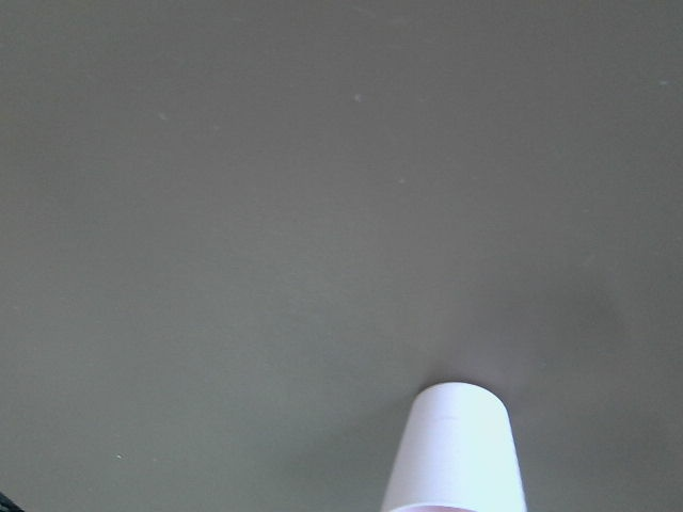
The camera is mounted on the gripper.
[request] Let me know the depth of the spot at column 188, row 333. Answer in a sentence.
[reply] The camera sees the spot at column 188, row 333 at a depth of 33.3cm.
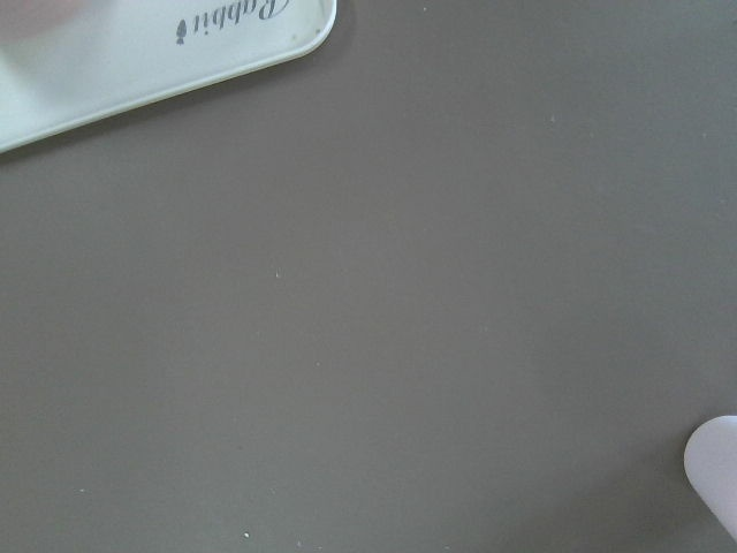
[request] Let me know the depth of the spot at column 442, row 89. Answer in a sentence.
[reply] The camera sees the spot at column 442, row 89 at a depth of 35.7cm.
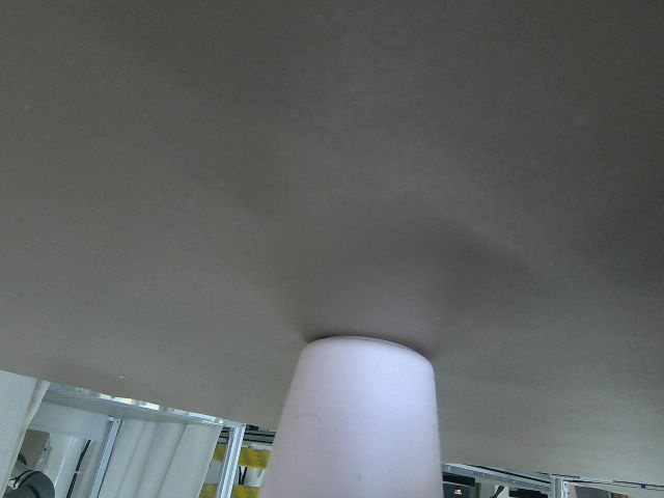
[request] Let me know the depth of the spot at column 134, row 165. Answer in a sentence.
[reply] The camera sees the spot at column 134, row 165 at a depth of 10.1cm.
